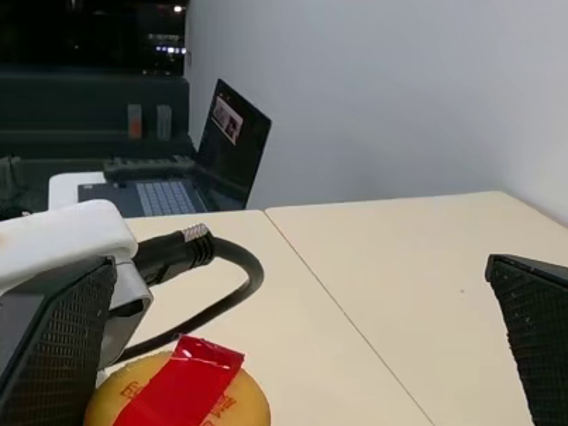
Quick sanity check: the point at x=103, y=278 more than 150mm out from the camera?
no
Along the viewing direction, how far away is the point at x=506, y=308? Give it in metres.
about 0.101m
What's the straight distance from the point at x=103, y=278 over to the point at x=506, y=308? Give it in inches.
about 2.7in
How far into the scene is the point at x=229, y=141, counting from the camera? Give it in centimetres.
about 100.1cm
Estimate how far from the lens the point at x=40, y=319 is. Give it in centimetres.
about 6.9cm
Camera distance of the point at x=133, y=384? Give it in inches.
about 3.5in
